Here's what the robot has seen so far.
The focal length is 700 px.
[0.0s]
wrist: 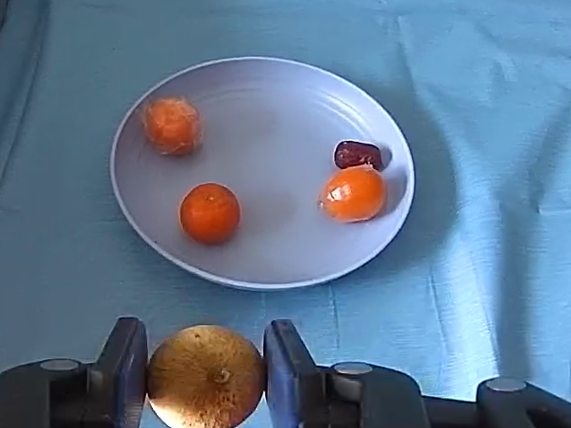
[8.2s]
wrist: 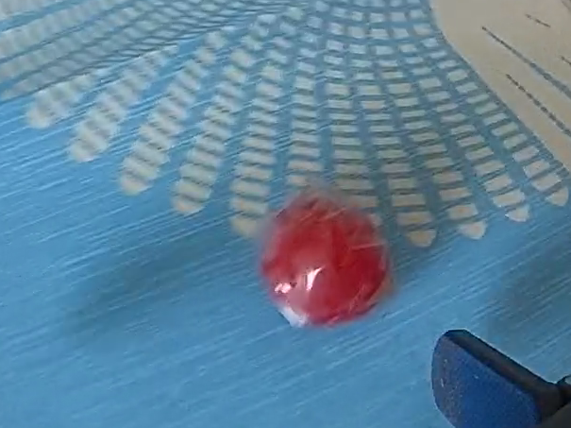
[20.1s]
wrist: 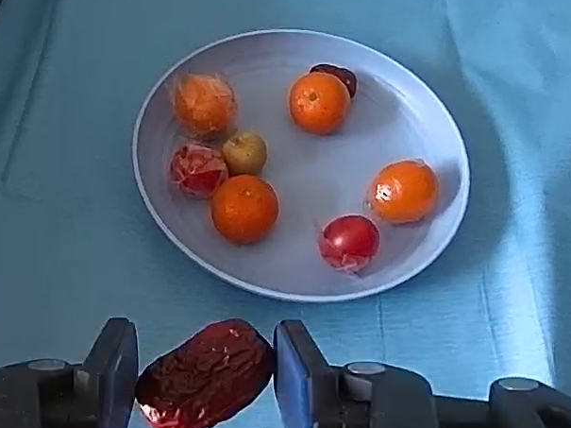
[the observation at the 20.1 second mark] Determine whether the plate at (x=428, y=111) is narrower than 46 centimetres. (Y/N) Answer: Y
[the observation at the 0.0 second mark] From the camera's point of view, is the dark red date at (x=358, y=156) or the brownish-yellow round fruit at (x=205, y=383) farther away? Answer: the dark red date
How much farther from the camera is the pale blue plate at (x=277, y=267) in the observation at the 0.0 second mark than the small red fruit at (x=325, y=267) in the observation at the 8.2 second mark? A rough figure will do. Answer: 27 centimetres
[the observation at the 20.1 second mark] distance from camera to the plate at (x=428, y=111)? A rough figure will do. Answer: ~43 centimetres
